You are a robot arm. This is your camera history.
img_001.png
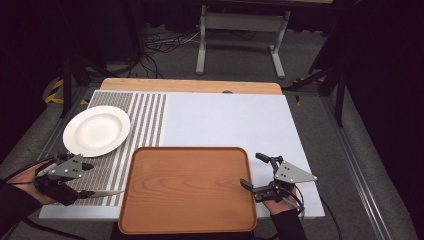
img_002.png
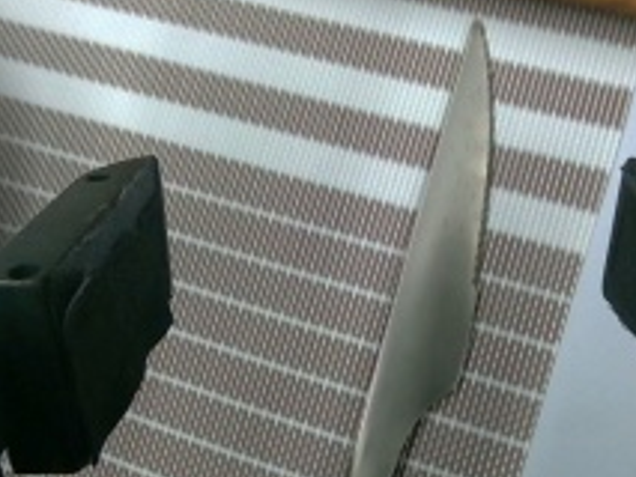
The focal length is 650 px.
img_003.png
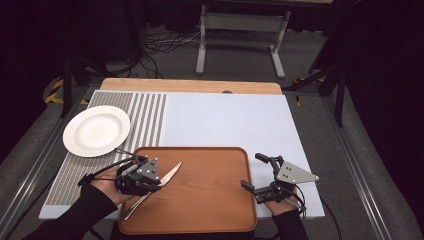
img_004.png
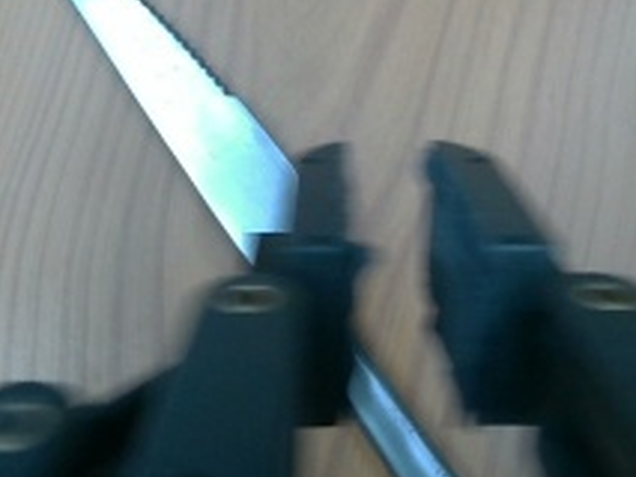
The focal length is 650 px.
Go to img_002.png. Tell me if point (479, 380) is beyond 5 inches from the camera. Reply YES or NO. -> YES
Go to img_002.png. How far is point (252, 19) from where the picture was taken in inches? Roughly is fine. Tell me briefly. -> Roughly 7 inches from the viewpoint.
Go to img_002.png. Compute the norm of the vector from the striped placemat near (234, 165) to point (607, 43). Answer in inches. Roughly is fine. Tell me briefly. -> ~4 inches
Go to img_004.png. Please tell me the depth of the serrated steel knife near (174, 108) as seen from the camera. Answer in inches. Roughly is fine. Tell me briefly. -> 6 inches, roughly.
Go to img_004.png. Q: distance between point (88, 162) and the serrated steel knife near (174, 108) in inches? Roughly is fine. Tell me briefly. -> Somewhere around 1 inch.
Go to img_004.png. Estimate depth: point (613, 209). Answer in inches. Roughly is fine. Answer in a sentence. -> The camera is 6 inches from point (613, 209).
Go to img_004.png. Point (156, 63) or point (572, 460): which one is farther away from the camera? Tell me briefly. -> Point (156, 63).
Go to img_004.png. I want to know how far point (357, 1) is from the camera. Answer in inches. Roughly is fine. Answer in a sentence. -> It's roughly 6 inches from the lens.
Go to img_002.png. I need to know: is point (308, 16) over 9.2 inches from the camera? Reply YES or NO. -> NO
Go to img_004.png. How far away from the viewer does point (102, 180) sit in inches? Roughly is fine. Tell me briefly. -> Roughly 6 inches from the viewpoint.
